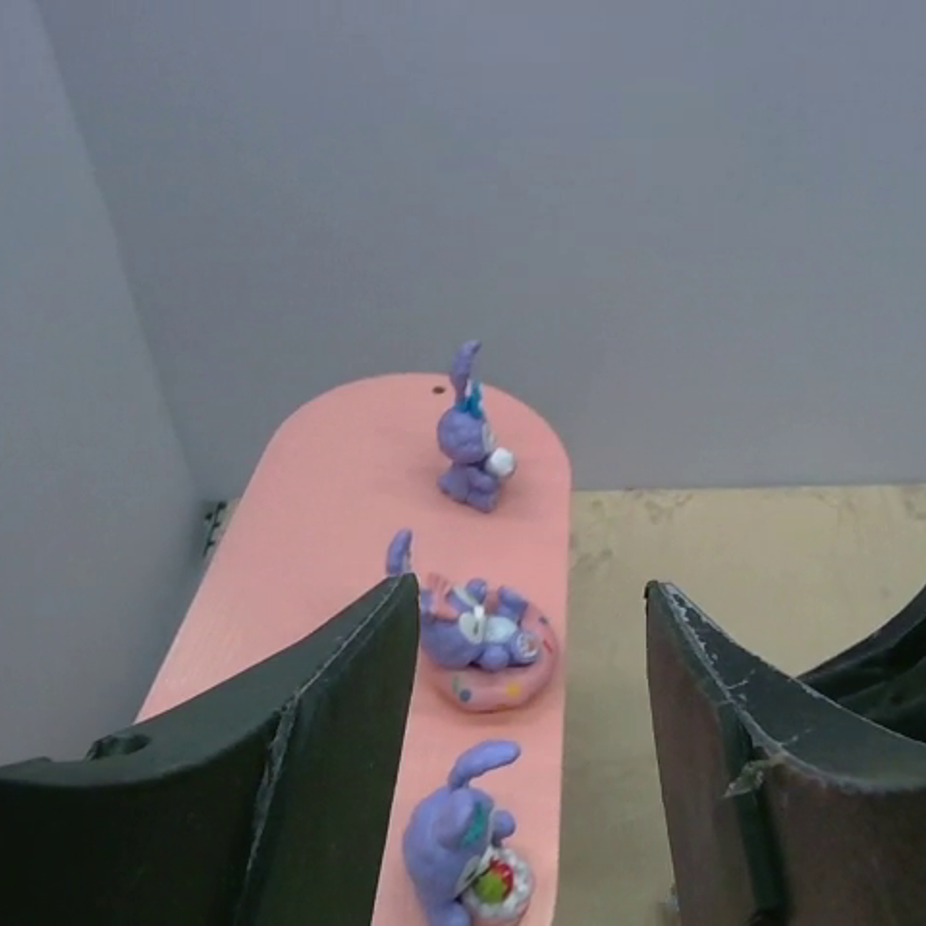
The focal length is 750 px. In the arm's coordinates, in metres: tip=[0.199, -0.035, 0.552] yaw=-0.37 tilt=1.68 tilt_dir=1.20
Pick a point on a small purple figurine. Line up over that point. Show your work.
Small purple figurine: pixel (479, 467)
Where the gripper would land: (511, 897)
Error right in the picture ≈ -0.027 m
Error up in the picture ≈ 0.211 m
Picture right, in the arm's axes = (cos(yaw), sin(yaw)) = (cos(-0.37), sin(-0.37)) = (0.932, -0.362)
Picture up, in the arm's axes = (-sin(yaw), cos(yaw)) = (0.362, 0.932)
Move = error right × picture right + error up × picture up = -0.027 × (0.932, -0.362) + 0.211 × (0.362, 0.932) = (0.051, 0.206) m
New position = tip + move = (0.199, -0.035) + (0.051, 0.206) = (0.250, 0.171) m
Distance to move = √(0.051² + 0.206²) = 0.212 m
Already lined up (within 0.02 m)? 0.212 ≥ 0.02, so no
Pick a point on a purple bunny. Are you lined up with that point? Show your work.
Purple bunny: pixel (454, 834)
Where the gripper would land: (511, 897)
Error right in the picture ≈ -0.019 m
Error up in the picture ≈ 0.004 m
Picture right, in the arm's axes = (cos(yaw), sin(yaw)) = (cos(-0.37), sin(-0.37)) = (0.932, -0.362)
Picture up, in the arm's axes = (-sin(yaw), cos(yaw)) = (0.362, 0.932)
Move = error right × picture right + error up × picture up = -0.019 × (0.932, -0.362) + 0.004 × (0.362, 0.932) = (-0.016, 0.011) m
New position = tip + move = (0.199, -0.035) + (-0.016, 0.011) = (0.183, -0.024) m
Distance to move = √((-0.016)² + 0.011²) = 0.019 m
Lined up (within 0.02 m)? 0.019 < 0.02, so yes
